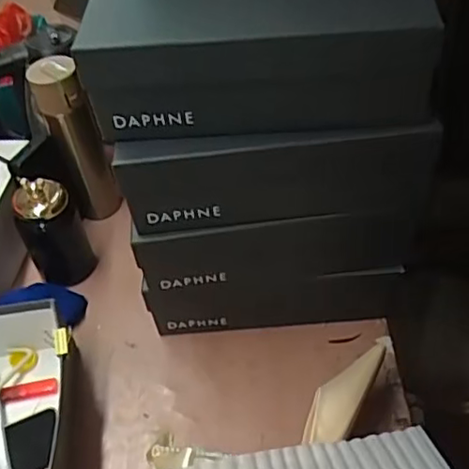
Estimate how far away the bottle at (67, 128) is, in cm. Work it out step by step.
Edges: (41, 58), (101, 220)
Real size ≈ 23.8 cm
Size in the image = √((101 - 41)² + (220 - 58)²) = 173 px
Focal length ≈ 620 px
Depth = focal length · real size / size in the image = 620 · 23.8 / 173 = 85.3 cm
